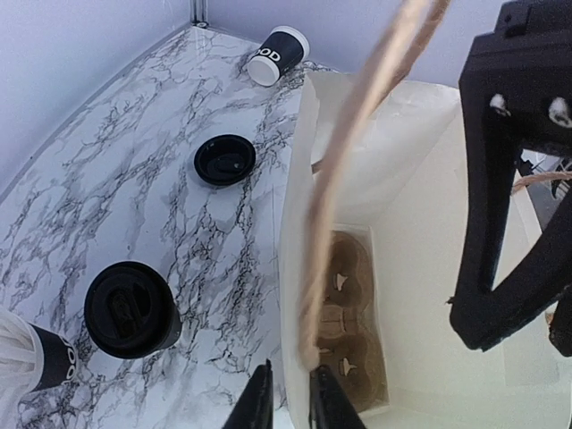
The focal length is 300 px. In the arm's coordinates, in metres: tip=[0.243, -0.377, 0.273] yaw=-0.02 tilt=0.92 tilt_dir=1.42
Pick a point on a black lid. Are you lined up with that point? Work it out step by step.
Black lid: pixel (225, 160)
Going straight down, the gripper lands at: (260, 368)
Offset right in the image ≈ -0.059 m
Offset up in the image ≈ 0.287 m
Image right, in the arm's axes = (cos(yaw), sin(yaw)) = (cos(-0.02), sin(-0.02)) = (1.000, -0.020)
Image up, in the arm's axes = (-sin(yaw), cos(yaw)) = (0.020, 1.000)
Move = offset right * image right + offset up * image up = -0.059 * (1.000, -0.020) + 0.287 * (0.020, 1.000) = (-0.053, 0.288) m
New position = tip + move = (0.243, -0.377) + (-0.053, 0.288) = (0.190, -0.089) m
Length of the move = sqrt((-0.053)^2 + 0.288^2) = 0.293 m
Lined up (within 0.02 m)? 0.293 >= 0.02, so no
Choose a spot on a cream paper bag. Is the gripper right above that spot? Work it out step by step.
Cream paper bag: pixel (402, 194)
Going straight down, the gripper lands at: (260, 368)
Offset right in the image ≈ 0.136 m
Offset up in the image ≈ 0.163 m
Image right, in the arm's axes = (cos(yaw), sin(yaw)) = (cos(-0.02), sin(-0.02)) = (1.000, -0.020)
Image up, in the arm's axes = (-sin(yaw), cos(yaw)) = (0.020, 1.000)
Move = offset right * image right + offset up * image up = 0.136 * (1.000, -0.020) + 0.163 * (0.020, 1.000) = (0.139, 0.160) m
New position = tip + move = (0.243, -0.377) + (0.139, 0.160) = (0.382, -0.217) m
Length of the move = sqrt(0.139^2 + 0.160^2) = 0.212 m
Lined up (within 0.02 m)? 0.212 >= 0.02, so no
